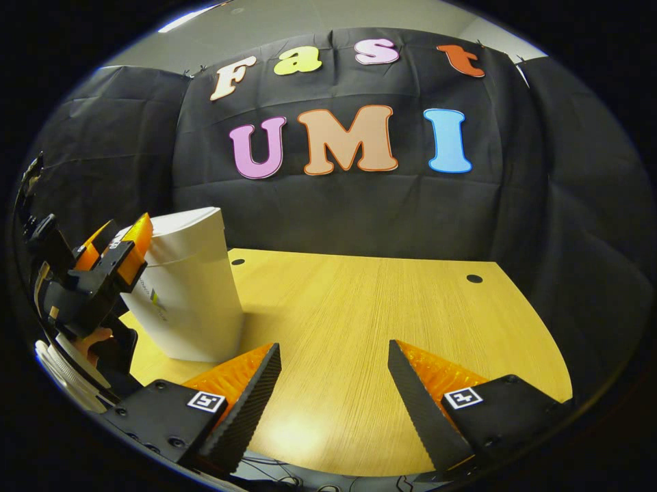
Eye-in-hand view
### I want to know how far the bare desktop at (361, 321) is from the camera. No need to be exact.
0.46 m

### Depth reading at the point at (291, 301)? No need to be exact.
0.55 m

### I want to know how far the point at (349, 288) is from the camera. No need to be exact.
0.60 m

### Give me the direct distance from the point at (191, 193) to the bare desktop at (361, 321). No need to be exact.
1.10 m

### How far is the point at (434, 342) from the point at (458, 291)? No need to be exact.
0.25 m

### At what distance from the camera does the point at (458, 291) appear? No need to be exact.
0.54 m

### Compute the depth difference, the point at (191, 193) minus the point at (215, 412). No need to be exact.
0.96 m

